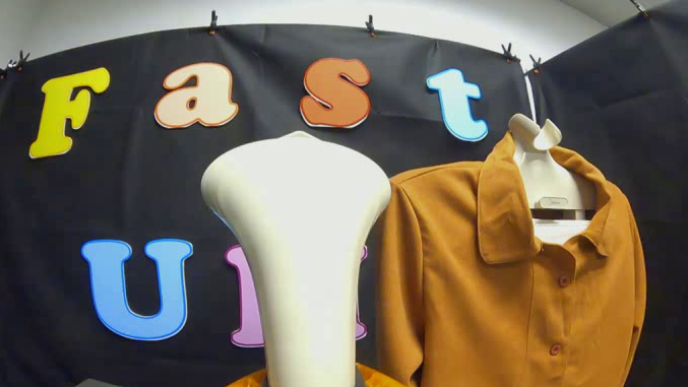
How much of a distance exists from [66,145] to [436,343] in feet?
3.426

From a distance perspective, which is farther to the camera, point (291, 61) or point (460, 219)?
point (291, 61)

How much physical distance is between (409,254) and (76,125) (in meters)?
0.988

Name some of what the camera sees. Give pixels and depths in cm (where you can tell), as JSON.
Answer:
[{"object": "white hanger", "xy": [543, 171]}, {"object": "white garment steamer", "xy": [300, 272], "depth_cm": 11.3}, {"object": "orange-brown button-up shirt", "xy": [521, 303], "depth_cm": 30.9}]

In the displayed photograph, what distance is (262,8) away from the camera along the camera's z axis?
1104mm

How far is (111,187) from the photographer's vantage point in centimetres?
72.9

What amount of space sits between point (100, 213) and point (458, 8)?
5.896 ft

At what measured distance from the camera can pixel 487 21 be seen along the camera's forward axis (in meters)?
1.383

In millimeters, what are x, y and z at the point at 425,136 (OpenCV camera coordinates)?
(241, -196, 957)

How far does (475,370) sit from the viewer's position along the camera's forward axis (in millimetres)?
286

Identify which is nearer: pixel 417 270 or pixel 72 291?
pixel 417 270

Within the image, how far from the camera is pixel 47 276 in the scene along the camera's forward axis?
0.628 metres

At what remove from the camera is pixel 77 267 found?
2.173ft

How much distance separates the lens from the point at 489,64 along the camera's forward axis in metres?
1.131

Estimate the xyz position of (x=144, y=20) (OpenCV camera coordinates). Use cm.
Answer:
(-77.8, -84.6, 100.4)

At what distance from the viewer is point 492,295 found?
12.11 inches

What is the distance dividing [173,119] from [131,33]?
644 mm

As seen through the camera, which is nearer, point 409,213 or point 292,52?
point 409,213
